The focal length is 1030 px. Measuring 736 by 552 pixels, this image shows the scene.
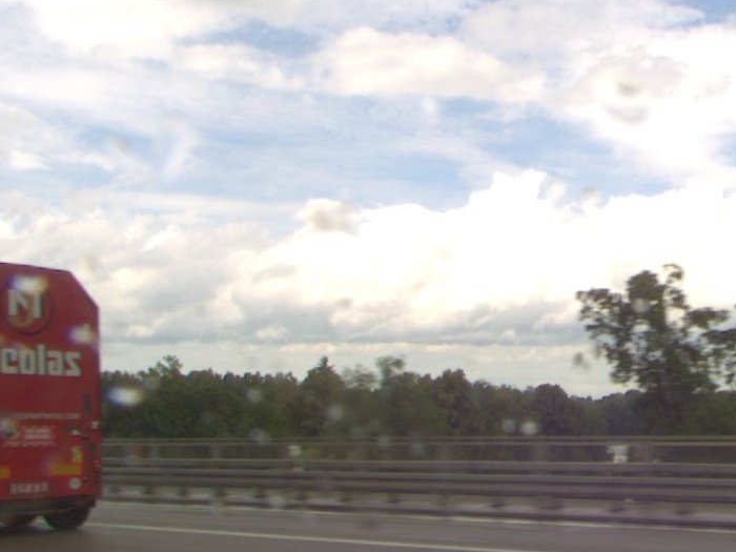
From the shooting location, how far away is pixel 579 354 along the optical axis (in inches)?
1782

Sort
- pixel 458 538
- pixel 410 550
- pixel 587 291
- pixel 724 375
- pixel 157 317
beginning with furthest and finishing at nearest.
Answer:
pixel 724 375, pixel 587 291, pixel 157 317, pixel 458 538, pixel 410 550

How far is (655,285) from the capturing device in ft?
151

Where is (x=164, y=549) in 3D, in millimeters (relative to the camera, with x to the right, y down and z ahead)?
(-2611, 3446, 13980)

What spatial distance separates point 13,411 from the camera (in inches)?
629

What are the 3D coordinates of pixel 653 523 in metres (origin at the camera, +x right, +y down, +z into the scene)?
(4.65, 3.86, 16.18)

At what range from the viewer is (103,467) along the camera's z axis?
16.9m

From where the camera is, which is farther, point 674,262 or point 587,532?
point 674,262

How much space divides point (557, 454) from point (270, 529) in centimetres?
626

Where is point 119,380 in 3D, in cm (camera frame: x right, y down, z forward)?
(-380, 162, 1731)

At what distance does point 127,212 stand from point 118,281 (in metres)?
1.04

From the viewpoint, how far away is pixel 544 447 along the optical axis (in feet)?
66.6

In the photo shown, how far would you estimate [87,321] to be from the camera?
55.9 feet

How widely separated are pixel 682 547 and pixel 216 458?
14.8m

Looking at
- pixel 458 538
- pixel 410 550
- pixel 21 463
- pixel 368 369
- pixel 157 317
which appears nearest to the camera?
pixel 410 550

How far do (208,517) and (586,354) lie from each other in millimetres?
29120

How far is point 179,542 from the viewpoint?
14.6 metres

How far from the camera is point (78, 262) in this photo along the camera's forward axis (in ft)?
55.9

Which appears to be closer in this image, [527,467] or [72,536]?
[72,536]

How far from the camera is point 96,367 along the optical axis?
1704 cm

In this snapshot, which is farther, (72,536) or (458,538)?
(72,536)

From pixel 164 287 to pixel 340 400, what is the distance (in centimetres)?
2425

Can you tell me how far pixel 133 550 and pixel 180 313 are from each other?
4.87 metres
